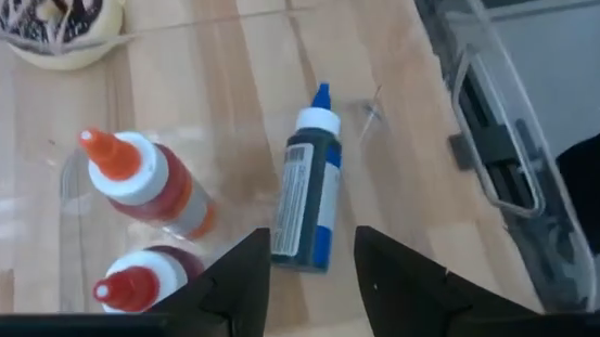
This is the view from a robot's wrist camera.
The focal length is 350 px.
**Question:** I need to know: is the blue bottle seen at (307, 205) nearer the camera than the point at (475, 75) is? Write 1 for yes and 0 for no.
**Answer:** 1

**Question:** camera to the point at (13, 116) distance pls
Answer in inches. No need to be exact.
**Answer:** Its depth is about 10 inches.

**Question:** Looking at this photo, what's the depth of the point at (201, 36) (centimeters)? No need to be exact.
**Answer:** The point at (201, 36) sits about 28 centimeters away.

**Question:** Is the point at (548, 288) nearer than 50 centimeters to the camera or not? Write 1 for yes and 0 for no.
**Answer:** 1

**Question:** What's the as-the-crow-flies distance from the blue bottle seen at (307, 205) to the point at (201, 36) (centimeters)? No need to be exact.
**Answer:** Around 17 centimeters.

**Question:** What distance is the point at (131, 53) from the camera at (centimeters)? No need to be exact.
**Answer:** I'd say 27 centimeters.

